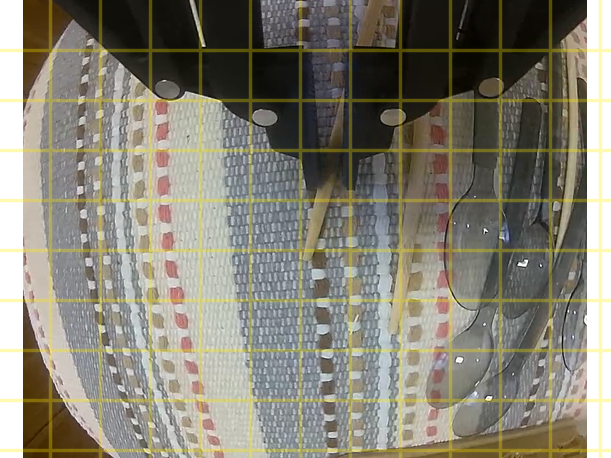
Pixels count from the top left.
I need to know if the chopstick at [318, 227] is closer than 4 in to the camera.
no
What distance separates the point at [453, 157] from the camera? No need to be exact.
Approximately 5 in.
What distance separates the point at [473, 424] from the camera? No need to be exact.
About 5 in from the camera.
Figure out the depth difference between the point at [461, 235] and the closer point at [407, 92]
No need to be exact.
Just about 2 in.
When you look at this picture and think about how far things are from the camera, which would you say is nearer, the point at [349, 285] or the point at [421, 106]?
The point at [421, 106], it seems.
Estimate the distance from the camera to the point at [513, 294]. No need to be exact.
Around 5 in.
